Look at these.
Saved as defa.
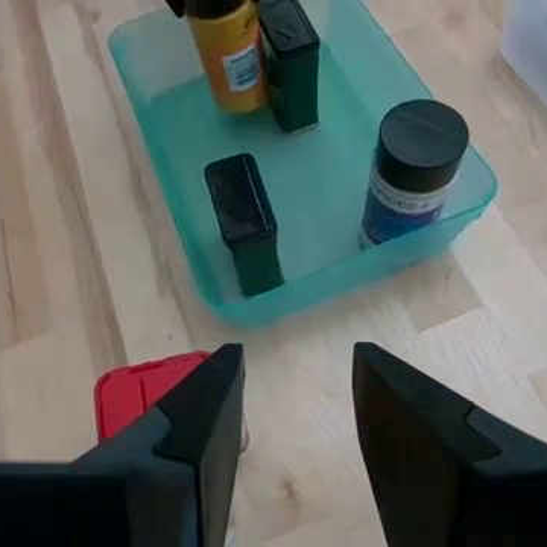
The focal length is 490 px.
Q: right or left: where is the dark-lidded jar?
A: Right.
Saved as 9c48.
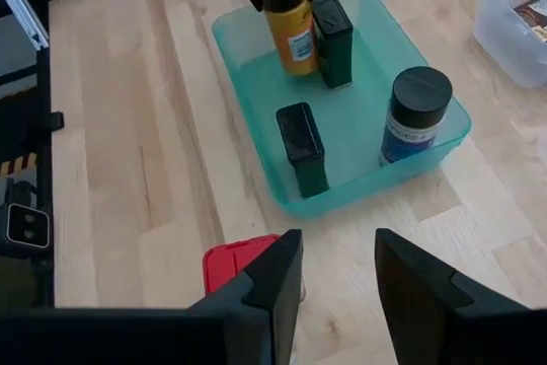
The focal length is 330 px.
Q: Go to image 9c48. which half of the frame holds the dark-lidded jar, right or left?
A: Right.
